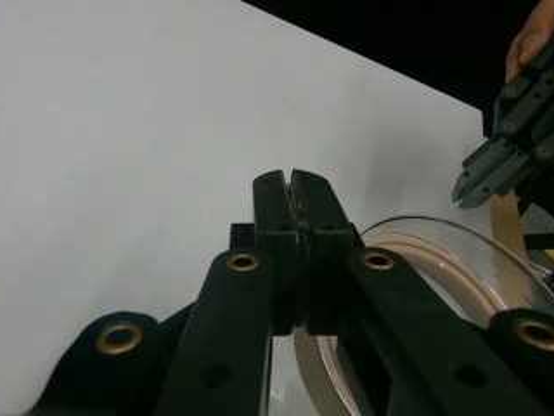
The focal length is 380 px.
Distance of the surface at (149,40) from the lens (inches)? 12.9 inches.
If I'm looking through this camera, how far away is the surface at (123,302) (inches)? I'd say 7.4 inches.
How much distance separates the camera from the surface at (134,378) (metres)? Close to 0.051 metres.
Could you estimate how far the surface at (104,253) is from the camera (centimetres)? It's 19.9 centimetres away.
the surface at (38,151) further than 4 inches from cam yes
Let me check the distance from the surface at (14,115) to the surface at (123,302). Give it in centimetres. Straight line: 14.8 centimetres.
